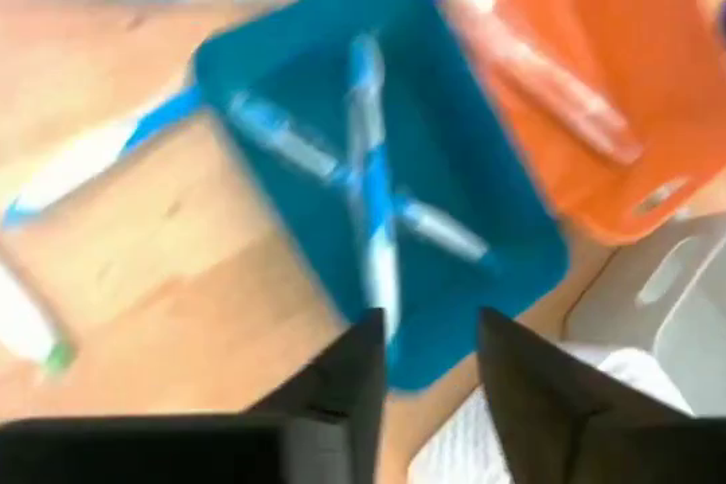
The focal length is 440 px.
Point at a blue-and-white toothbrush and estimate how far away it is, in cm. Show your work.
Location: (96, 149)
Edge pixels: (85, 133), (107, 168)
Apparent span = sqrt((107 - 85)^2 + (168 - 133)^2) = 41 px
True span ≈ 2.2 cm
Depth = focal length * true span / apparent span = 440 * 2.2 / 41 = 23.6 cm
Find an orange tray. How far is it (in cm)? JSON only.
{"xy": [643, 49], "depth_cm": 28.6}
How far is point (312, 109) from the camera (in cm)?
25.3
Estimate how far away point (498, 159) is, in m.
0.244
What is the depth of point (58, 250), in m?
0.214
